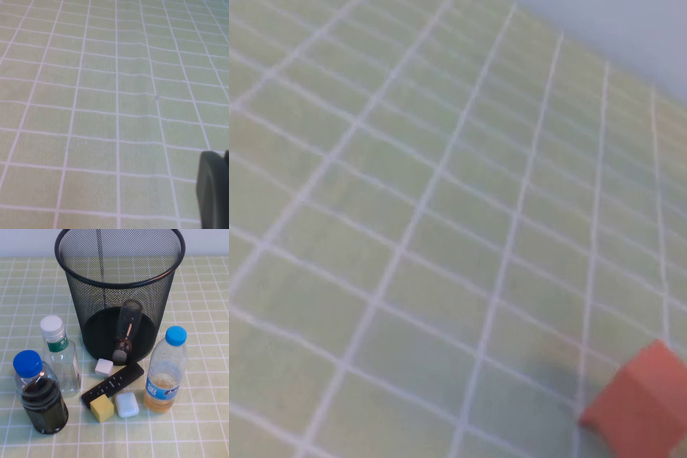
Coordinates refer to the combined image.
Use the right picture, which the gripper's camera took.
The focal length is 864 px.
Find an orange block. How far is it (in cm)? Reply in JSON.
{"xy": [647, 408], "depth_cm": 34.6}
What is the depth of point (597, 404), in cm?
35.7
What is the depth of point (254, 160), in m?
0.39
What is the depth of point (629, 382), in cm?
34.8
